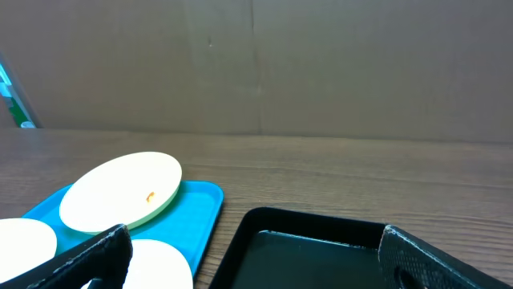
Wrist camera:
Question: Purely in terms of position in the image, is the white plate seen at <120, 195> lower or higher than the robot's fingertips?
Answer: Higher.

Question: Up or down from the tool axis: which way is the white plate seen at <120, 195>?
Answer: Down.

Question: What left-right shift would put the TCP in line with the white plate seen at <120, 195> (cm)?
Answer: Left by 22.6 cm.

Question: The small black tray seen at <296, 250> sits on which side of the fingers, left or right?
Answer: Right.

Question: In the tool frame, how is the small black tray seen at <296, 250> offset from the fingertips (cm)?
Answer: Right by 5.1 cm, down by 17.8 cm and forward by 16.2 cm.

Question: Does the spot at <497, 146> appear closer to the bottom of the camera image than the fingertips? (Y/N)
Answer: N.

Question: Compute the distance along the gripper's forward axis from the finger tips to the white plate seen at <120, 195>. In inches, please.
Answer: Roughly 11.2 in.

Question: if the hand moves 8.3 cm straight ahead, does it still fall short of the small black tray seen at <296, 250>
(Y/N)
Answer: Y.

